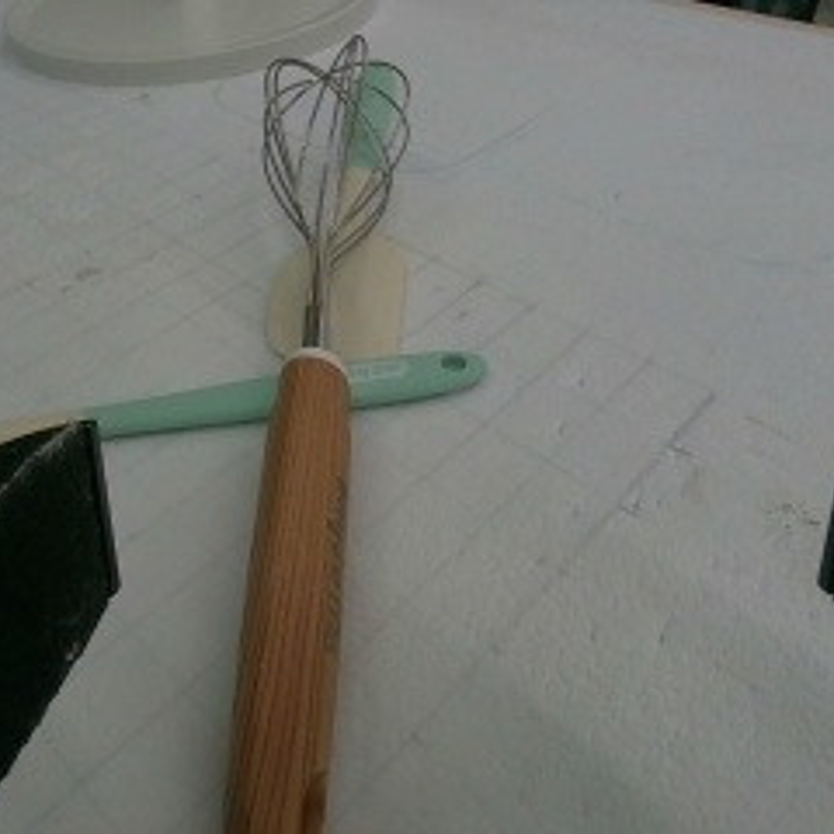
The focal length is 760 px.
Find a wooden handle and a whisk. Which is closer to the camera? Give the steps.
Wooden handle: pixel (290, 616), depth: about 13.3 cm
Whisk: pixel (338, 130), depth: about 31.1 cm
Comparison: 13.3 < 31.1
Answer: wooden handle
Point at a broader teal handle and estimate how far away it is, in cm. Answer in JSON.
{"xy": [408, 377], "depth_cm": 19.6}
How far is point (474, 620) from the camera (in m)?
0.15
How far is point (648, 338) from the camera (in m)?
0.21
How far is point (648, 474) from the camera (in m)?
0.18
